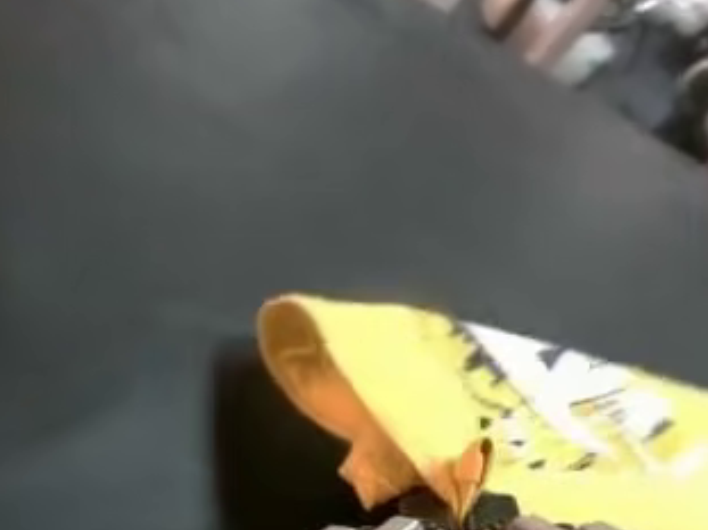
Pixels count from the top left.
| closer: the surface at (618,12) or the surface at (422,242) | The surface at (422,242). |
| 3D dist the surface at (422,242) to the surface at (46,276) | 180 millimeters. |
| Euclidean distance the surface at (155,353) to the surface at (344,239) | 116 millimeters. |
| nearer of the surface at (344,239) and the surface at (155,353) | The surface at (155,353). |
